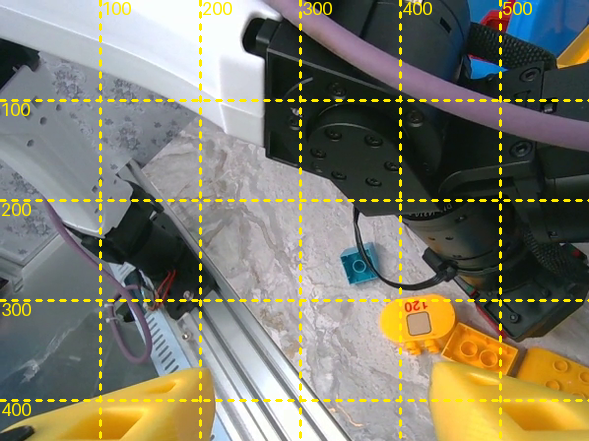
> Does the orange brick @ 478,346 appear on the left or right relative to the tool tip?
right
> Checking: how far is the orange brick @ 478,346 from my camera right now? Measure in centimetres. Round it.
around 30cm
